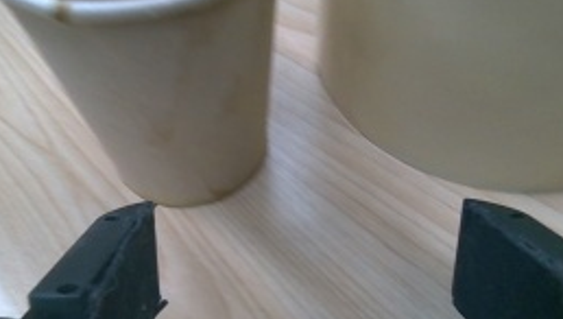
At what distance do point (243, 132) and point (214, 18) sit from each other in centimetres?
4.6

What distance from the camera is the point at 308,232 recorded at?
0.491 ft

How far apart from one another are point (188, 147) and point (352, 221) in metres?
0.059

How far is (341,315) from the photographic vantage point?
13.4 cm

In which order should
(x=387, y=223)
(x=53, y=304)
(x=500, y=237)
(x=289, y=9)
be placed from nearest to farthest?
(x=53, y=304), (x=500, y=237), (x=387, y=223), (x=289, y=9)

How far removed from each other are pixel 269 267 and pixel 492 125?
0.077m

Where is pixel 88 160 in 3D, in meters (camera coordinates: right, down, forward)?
(-0.069, 0.000, 0.166)

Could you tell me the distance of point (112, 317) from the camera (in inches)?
2.45

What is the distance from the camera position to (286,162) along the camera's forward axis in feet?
0.546

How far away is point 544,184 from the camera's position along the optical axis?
155mm

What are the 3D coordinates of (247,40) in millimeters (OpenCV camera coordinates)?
(-8, -26, 108)

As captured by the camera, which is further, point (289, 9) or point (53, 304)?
point (289, 9)

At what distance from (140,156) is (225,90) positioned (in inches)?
1.30

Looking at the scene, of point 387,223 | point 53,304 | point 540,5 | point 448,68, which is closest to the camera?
point 53,304

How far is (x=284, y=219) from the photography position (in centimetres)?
15.2

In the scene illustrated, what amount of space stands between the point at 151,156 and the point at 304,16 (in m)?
0.115

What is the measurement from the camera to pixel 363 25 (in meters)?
0.144

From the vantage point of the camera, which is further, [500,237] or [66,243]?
[66,243]

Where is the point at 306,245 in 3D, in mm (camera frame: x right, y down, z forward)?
(8, 27, 147)

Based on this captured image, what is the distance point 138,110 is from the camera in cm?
11.1

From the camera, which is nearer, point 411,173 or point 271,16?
point 271,16

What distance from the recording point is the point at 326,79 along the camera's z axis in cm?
18.5
